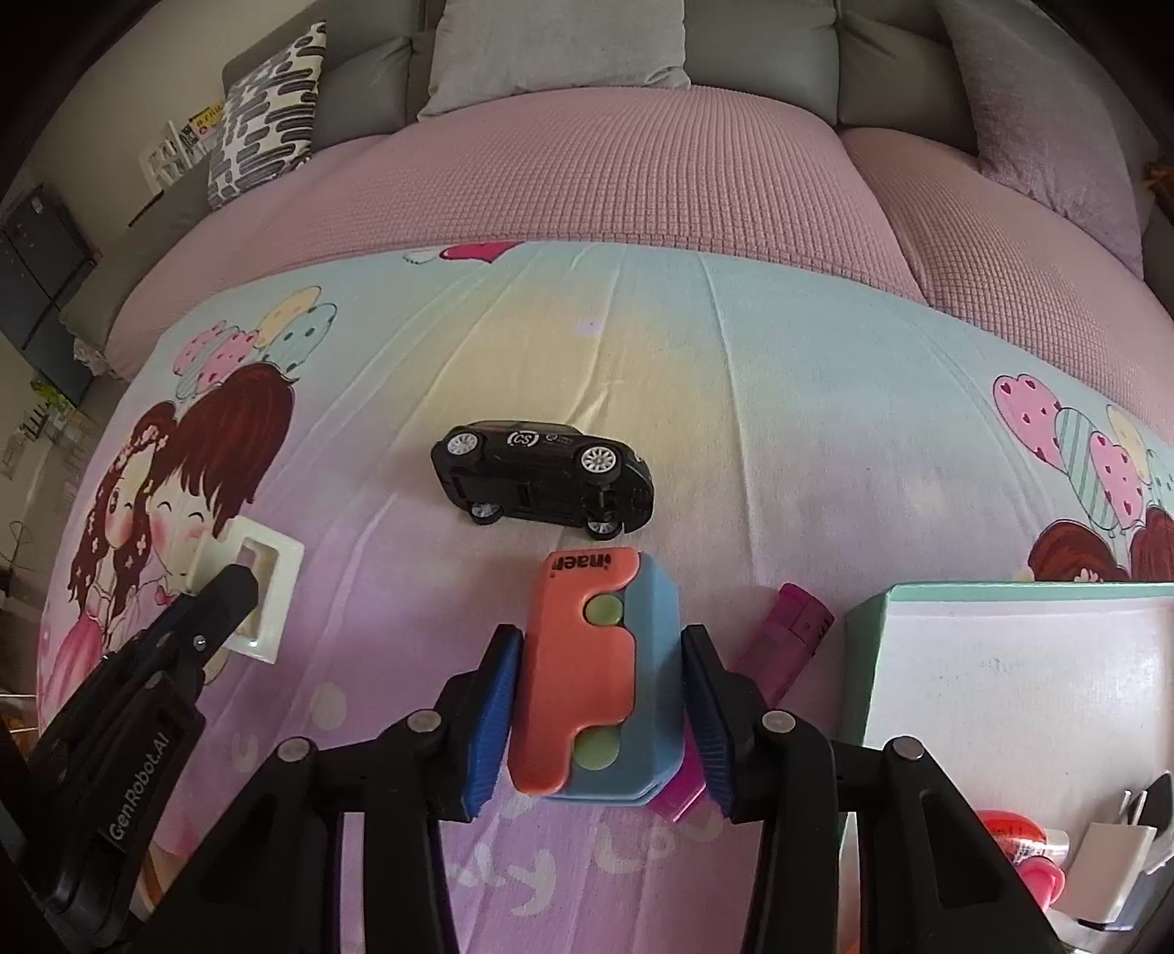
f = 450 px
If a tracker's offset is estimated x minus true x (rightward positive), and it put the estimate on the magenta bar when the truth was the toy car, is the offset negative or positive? positive
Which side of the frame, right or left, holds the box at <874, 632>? right
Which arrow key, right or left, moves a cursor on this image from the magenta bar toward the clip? left
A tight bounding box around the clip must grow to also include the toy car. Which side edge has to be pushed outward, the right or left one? right
